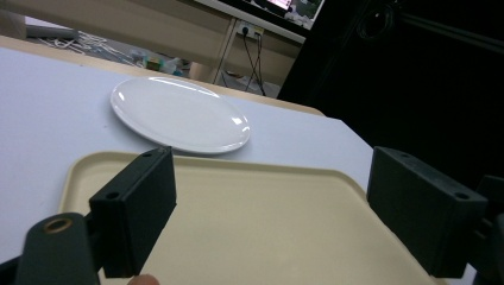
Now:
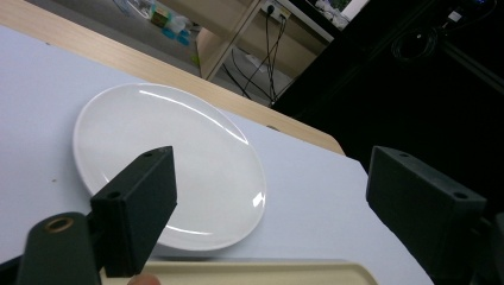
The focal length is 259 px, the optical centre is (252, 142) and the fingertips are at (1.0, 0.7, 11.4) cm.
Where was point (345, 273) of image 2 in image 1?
[327, 178]
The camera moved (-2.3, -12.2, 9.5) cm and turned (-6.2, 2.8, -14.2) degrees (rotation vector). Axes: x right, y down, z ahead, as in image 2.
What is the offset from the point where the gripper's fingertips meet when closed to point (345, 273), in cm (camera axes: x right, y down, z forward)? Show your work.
In image 1: (327, 178)
Lens distortion: small
With the camera's turn undone = (327, 178) rotated by (6.2, -2.8, 14.2) degrees = (305, 165)
Parallax in y = 165 - 273 = -108 px
Pixels from centre = 165 - 142 = 23 px
Depth = (focal length * move down - pixels from centre * move ahead) / parallax = (259 * (-12.2) - 23 * 9.5) / (-108) = (-3159.8 - 218.5) / (-108) = -3378.3 / (-108) = 31.3 cm
Right of the camera ≈ 11.4 cm
Down from the camera ≈ 16.0 cm
From the fingertips = (right, down, depth) - fingertips = (11.4, 16.0, 31.3) - (1.0, 0.7, 11.4) = (10.4, 15.3, 19.9) cm
Would the fingertips close on that exact spot? no
